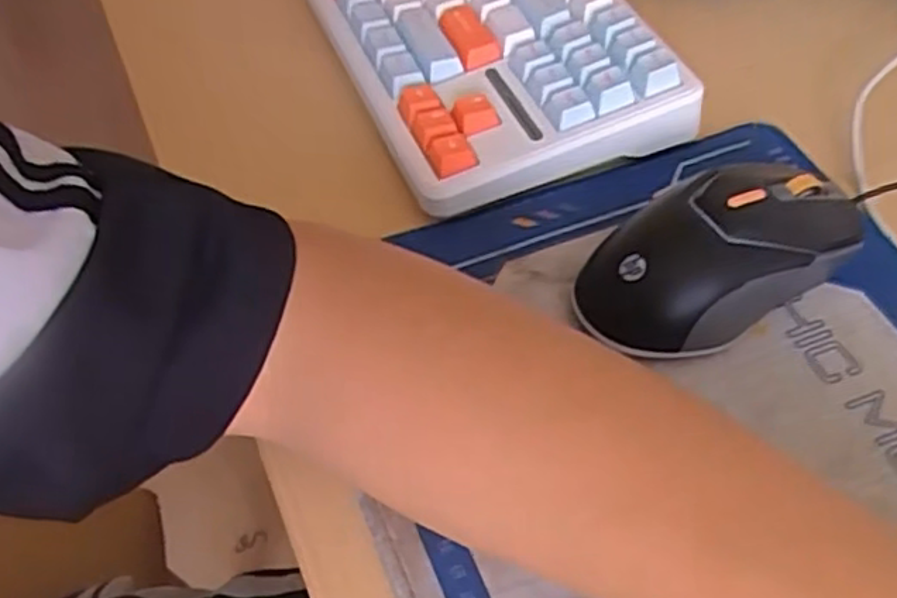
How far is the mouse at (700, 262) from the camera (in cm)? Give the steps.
Endpoints: (590, 336), (825, 179)
True size ≈ 11.1 cm
Size in the image = √((825 - 590)² + (336 - 179)²) = 283 px
Focal length ≈ 820 px
Distance from the camera = focal length × true size / size in the image = 820 × 11.1 / 283 = 32.2 cm
